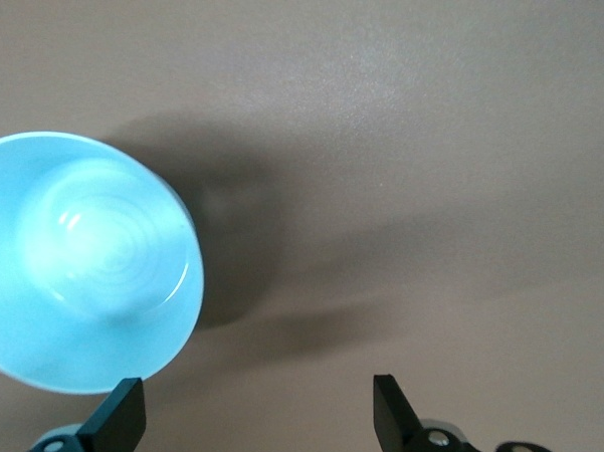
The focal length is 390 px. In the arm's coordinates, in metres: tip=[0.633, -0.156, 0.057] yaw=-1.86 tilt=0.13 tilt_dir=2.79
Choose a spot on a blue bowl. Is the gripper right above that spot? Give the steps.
Blue bowl: at (82, 283)
Where the gripper would land: (266, 315)
Offset right in the image ≈ -0.105 m
Offset up in the image ≈ 0.022 m
Image right, in the arm's axes = (cos(yaw), sin(yaw)) = (cos(-1.86), sin(-1.86)) = (-0.285, -0.958)
Image up, in the arm's axes = (-sin(yaw), cos(yaw)) = (0.958, -0.285)
Move = offset right × image right + offset up × image up = -0.105 × (-0.285, -0.958) + 0.022 × (0.958, -0.285) = (0.051, 0.094) m
Target = tip + move = (0.633, -0.156) + (0.051, 0.094) = (0.684, -0.062) m
Length of the move = √(0.051² + 0.094²) = 0.107 m
Lined up (within 0.02 m)? 0.107 ≥ 0.02, so no
